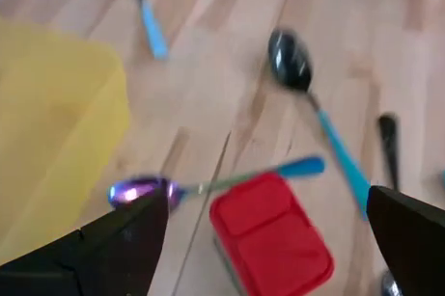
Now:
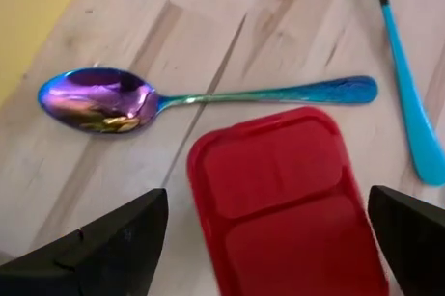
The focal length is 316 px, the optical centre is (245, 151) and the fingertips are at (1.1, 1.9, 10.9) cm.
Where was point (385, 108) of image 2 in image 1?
[333, 174]
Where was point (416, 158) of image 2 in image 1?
[360, 200]
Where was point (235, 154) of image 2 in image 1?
[231, 204]
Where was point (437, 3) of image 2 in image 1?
[354, 103]
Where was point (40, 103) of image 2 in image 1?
[109, 202]
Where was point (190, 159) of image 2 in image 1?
[209, 211]
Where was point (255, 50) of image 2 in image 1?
[238, 153]
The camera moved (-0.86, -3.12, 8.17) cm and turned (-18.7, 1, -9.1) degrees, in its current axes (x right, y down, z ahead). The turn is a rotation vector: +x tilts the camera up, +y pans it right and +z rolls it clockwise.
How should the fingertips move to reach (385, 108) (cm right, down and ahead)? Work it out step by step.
Same point in image 1: (333, 174)
Lens distortion: small
Corrected for the turn = (333, 174) rotated by (18.7, -1, 9.1) degrees = (333, 83)
Parallax in x = 333 - 385 = -52 px
Pixels from centre = 333 - 245 = 88 px
Depth = (focal length · move right - pixels from centre · move ahead) / parallax = (316 · (-0.86) - 88 · 8.17) / (-52) = (-271.76 - 718.96) / (-52) = -990.72 / (-52) = 19.1 cm
Right of the camera = (x - centre x) · depth / focal length = (385 - 245) · 19.1 / 316 = 8.5 cm
Down from the camera = (y - centre y) · depth / focal length = (108 - 151) · 19.1 / 316 = -2.6 cm
From the fingertips = (right, down, depth) - fingertips = (8.5, -2.6, 19.1) - (1.1, 1.9, 10.9) = (7.4, -4.5, 8.2) cm
If I closed now, would that point be between the fingertips? no
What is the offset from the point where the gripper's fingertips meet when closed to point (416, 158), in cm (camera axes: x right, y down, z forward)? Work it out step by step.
Same point in image 1: (360, 200)
Lens distortion: small
Corrected for the turn = (360, 200) rotated by (18.7, -1, 9.1) degrees = (352, 113)
Parallax in x = 352 - 416 = -64 px
Pixels from centre = 352 - 245 = 107 px
Depth = (focal length · move right - pixels from centre · move ahead) / parallax = (316 · (-0.86) - 107 · 8.17) / (-64) = (-271.76 - 874.19) / (-64) = -1145.95 / (-64) = 17.9 cm
Right of the camera = (x - centre x) · depth / focal length = (416 - 245) · 17.9 / 316 = 9.7 cm
Down from the camera = (y - centre y) · depth / focal length = (158 - 151) · 17.9 / 316 = 0.4 cm
From the fingertips = (right, down, depth) - fingertips = (9.7, 0.4, 17.9) - (1.1, 1.9, 10.9) = (8.6, -1.5, 7.0) cm
If I closed now, would that point be between the fingertips? no
